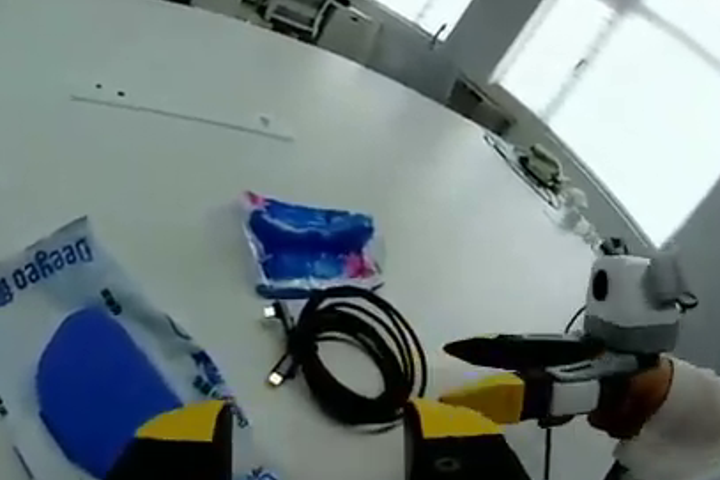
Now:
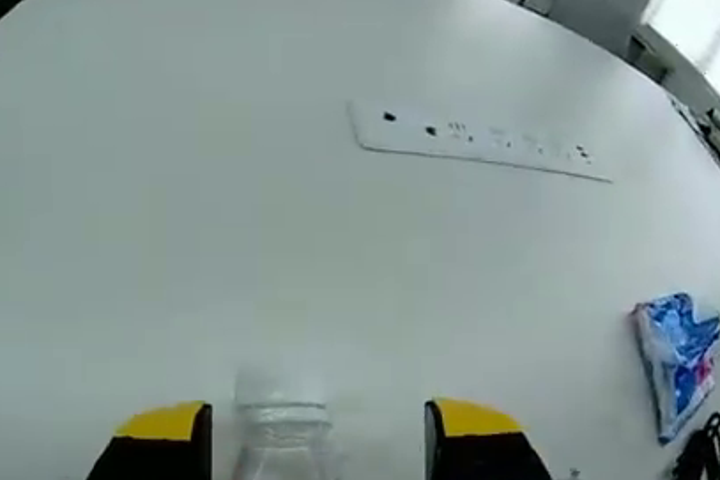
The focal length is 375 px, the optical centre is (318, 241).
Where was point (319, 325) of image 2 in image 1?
[1, 154]
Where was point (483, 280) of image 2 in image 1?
[99, 154]
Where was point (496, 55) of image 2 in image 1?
[231, 67]
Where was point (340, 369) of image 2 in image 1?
[0, 170]
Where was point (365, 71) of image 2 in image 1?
[103, 66]
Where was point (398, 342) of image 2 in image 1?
[32, 166]
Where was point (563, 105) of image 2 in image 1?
[276, 98]
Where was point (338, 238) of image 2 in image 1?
[30, 128]
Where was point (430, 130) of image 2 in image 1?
[121, 94]
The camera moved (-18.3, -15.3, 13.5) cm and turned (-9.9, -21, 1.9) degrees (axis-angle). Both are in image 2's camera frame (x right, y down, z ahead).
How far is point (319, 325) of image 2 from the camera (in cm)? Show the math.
Same point in image 1: (1, 154)
Lens distortion: too large to triangulate
Estimated depth: about 16.7 cm
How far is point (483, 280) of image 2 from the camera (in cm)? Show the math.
Same point in image 1: (99, 154)
Lens distortion: too large to triangulate
Estimated depth: about 19.7 cm
